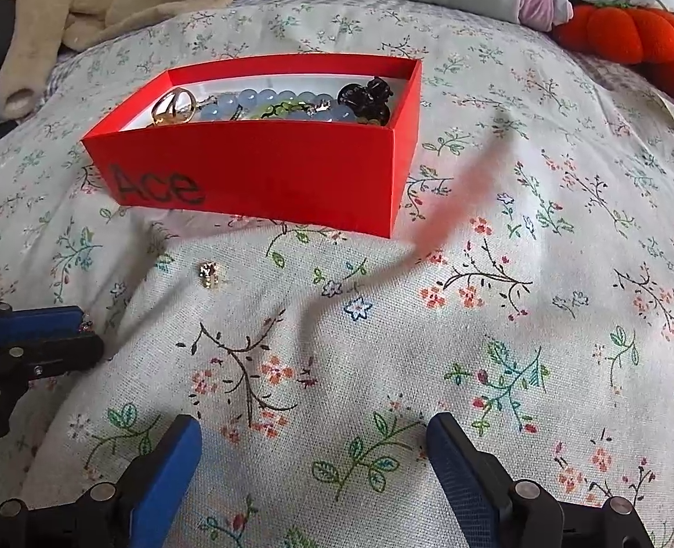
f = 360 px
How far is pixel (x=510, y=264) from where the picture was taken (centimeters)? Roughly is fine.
About 16 centimeters.
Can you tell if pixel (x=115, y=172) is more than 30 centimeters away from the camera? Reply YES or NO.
NO.
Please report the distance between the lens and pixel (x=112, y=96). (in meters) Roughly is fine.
About 0.34 meters.
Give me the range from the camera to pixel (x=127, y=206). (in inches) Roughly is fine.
About 8 inches.
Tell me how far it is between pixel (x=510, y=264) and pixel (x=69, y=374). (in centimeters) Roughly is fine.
About 21 centimeters.
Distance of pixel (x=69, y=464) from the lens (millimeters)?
About 86 millimeters.
